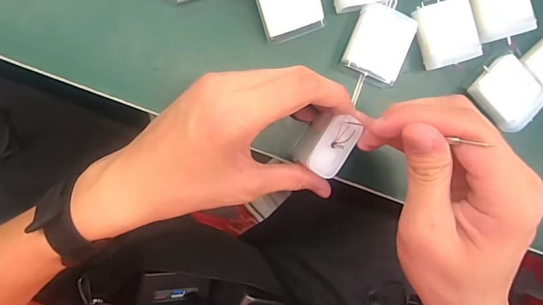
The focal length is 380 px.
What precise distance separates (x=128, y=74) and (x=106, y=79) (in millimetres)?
15

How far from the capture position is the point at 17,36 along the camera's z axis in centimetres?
23.6

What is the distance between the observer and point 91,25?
0.246m

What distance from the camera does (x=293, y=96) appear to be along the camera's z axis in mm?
200

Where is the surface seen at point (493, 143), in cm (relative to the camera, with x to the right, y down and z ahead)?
(10.1, -0.5, 18.0)

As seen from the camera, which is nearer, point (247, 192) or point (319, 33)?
point (247, 192)

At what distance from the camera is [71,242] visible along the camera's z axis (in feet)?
0.765

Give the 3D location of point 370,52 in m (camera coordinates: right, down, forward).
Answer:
(0.071, -0.073, 0.273)

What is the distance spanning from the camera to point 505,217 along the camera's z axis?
7.32 inches

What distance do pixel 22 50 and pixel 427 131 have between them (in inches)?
9.97

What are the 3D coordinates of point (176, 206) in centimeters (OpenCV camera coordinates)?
(-5.8, 3.2, 22.8)

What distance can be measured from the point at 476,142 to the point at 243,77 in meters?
0.119

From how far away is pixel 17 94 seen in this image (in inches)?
13.59

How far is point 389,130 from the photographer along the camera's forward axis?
19.9 centimetres

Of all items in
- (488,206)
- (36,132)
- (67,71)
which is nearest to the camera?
(488,206)

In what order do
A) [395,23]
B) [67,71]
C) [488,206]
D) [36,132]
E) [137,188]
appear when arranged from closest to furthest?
[488,206]
[137,188]
[67,71]
[395,23]
[36,132]

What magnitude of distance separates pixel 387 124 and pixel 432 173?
0.032 m

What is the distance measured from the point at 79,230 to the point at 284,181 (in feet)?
0.432

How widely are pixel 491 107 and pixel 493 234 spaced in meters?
0.142

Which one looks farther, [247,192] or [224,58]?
[224,58]

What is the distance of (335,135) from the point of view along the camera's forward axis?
23.7 centimetres

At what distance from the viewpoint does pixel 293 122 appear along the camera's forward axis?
0.280m

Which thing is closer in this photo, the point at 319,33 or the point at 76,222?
the point at 76,222
